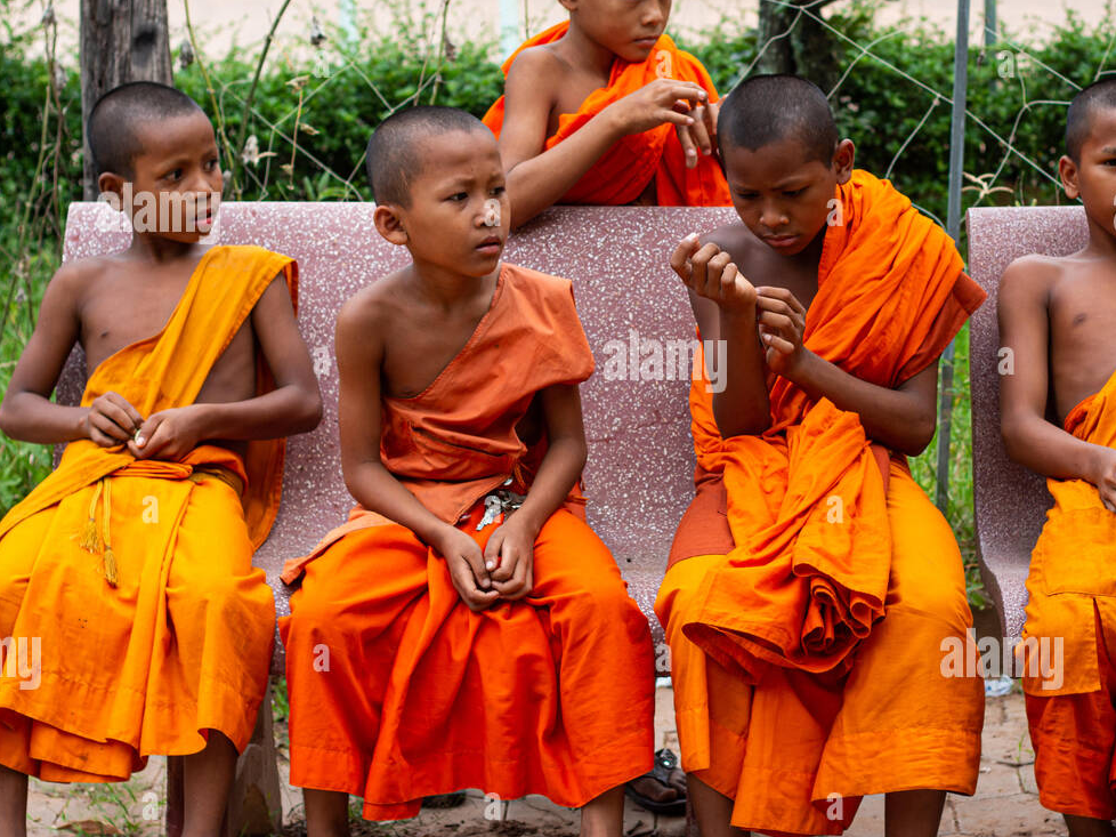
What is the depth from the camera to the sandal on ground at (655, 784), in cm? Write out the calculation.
Edge pixels: (668, 748), (668, 816)
Physical span parallel to the image plane ≈ 15.3 cm
Span in pixels = 816 - 748 = 68 px
Focal length ≈ 1510 px
Depth = focal length × physical span / span in pixels = 1510 × 15.3 / 68 = 339.8 cm
